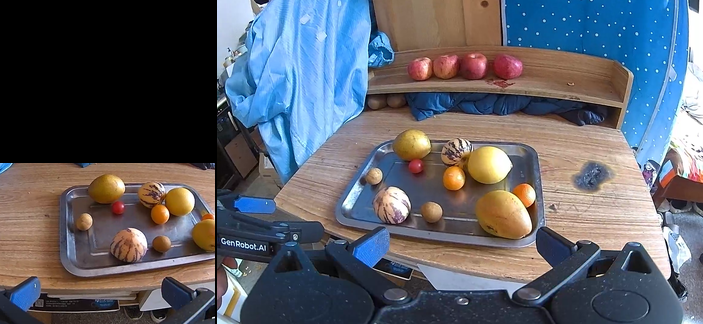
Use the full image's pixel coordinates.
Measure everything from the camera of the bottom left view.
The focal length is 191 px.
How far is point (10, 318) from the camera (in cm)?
6.6
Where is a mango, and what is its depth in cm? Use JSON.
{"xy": [211, 235], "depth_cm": 27.4}
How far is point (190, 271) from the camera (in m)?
0.28
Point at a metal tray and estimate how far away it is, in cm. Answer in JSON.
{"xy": [74, 260], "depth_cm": 28.5}
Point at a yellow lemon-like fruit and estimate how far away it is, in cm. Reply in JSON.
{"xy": [179, 201], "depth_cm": 33.3}
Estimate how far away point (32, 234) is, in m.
0.32
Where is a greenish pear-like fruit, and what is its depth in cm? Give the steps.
Position in the image: (106, 188)
Edge pixels: (94, 200), (118, 177)
Span in pixels = √((118 − 94)² + (200 − 177)²) = 33 px
Actual span ≈ 6.4 cm
Distance from the camera = focal length × actual span ÷ span in pixels = 191 × 6.4 ÷ 33 = 37.0 cm
